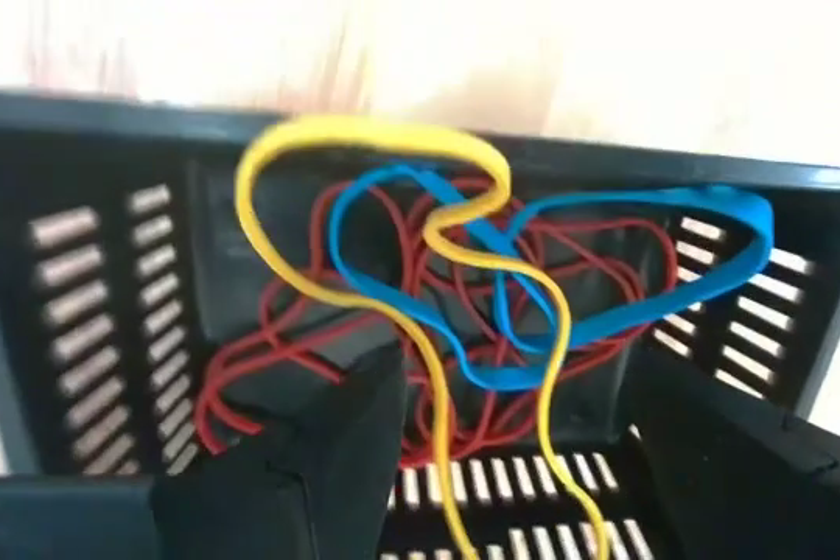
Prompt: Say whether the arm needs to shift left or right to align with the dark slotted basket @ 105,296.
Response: left

